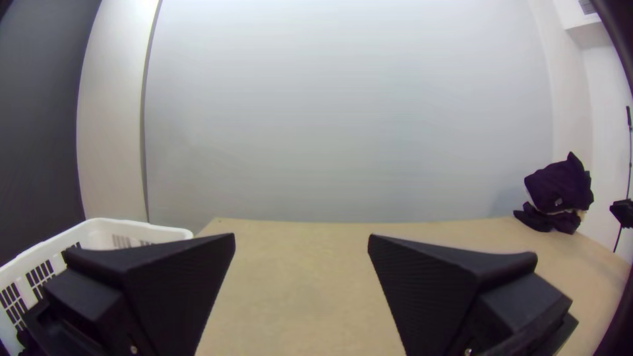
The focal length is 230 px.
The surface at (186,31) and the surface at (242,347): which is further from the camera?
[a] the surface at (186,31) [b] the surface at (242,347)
a
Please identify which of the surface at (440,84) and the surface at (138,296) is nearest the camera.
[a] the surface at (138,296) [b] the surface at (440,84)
a
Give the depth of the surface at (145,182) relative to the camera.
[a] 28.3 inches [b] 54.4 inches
a
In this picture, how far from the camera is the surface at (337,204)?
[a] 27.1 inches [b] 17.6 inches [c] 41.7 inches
a
